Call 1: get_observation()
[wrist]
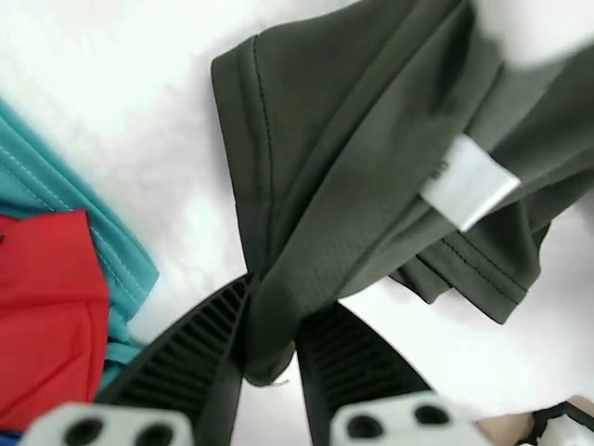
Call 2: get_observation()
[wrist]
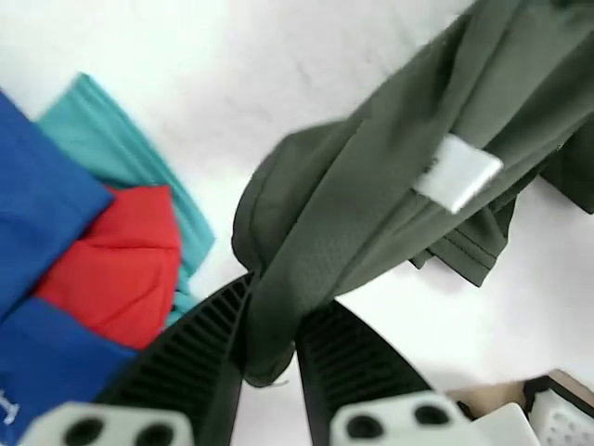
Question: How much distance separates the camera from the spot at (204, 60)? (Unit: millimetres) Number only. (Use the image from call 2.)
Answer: 226

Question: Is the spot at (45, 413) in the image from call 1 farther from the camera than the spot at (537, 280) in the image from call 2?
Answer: No

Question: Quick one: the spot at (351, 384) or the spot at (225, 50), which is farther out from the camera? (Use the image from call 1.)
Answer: spot at (225, 50)

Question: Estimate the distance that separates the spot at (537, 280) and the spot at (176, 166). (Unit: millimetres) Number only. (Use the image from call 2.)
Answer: 218

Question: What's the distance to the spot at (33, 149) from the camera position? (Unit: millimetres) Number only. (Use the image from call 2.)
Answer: 231

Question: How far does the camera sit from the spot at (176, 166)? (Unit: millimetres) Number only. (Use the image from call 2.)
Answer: 245

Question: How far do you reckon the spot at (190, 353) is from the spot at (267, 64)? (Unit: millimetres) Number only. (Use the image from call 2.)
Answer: 172

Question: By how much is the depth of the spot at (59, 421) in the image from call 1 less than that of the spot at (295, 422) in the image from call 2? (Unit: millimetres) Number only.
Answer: 216

